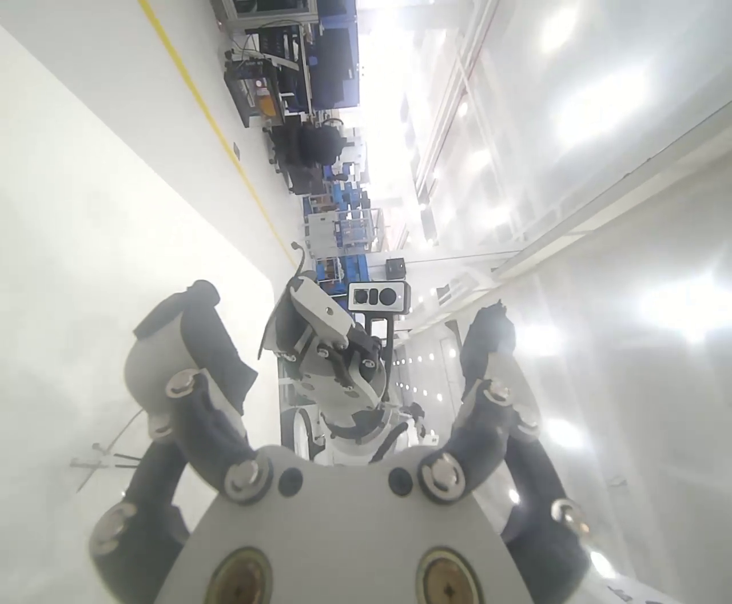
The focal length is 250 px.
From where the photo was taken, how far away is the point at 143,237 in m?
0.336

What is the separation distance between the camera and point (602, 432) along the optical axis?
373.5 cm

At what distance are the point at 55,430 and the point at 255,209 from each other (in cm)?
278.3

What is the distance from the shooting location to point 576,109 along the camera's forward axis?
359.0 centimetres

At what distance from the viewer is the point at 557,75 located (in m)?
3.736

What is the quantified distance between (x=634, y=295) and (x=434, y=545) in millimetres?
5044

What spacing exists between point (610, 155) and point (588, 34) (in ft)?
5.278

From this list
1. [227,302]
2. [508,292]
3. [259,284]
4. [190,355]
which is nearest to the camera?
[190,355]

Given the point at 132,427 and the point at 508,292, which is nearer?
the point at 132,427

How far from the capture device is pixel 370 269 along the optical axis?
18.922 feet

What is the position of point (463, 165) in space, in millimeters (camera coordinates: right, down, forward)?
(2383, -2876, 5456)

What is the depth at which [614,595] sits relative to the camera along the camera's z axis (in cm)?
29.4

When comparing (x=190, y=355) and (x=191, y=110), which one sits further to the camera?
(x=191, y=110)

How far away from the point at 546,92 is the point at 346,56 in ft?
10.804

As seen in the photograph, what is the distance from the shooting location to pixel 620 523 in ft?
11.549

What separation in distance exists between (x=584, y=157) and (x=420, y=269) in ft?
10.067

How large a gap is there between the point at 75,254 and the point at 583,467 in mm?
5979

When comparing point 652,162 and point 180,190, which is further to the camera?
point 652,162

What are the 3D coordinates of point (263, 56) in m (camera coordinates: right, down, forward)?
(-0.820, -2.268, 2.376)

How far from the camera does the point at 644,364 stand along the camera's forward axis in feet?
10.862

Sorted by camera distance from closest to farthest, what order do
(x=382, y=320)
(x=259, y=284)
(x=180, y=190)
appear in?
(x=382, y=320) < (x=259, y=284) < (x=180, y=190)

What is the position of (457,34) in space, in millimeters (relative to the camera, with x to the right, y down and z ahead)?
(1957, -4949, 4750)

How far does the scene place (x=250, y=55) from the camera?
236.3 cm
